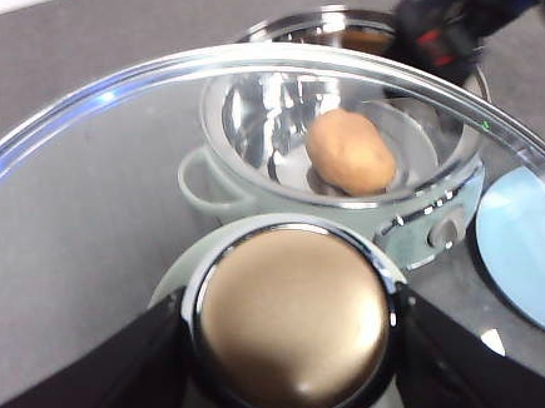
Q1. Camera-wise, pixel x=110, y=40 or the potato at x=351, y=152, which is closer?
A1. That would be the potato at x=351, y=152.

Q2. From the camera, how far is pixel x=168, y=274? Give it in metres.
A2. Pixel x=168, y=274 sits about 0.140 m away.

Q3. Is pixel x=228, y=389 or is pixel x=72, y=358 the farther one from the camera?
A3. Pixel x=72, y=358 is the farther one.

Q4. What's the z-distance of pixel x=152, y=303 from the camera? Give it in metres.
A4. Approximately 0.137 m.

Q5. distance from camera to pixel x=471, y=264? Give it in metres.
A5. Approximately 0.511 m.

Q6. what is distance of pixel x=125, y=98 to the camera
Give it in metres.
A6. I'd say 0.172 m.

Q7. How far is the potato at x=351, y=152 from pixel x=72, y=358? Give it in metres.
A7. Best guess: 0.289 m.

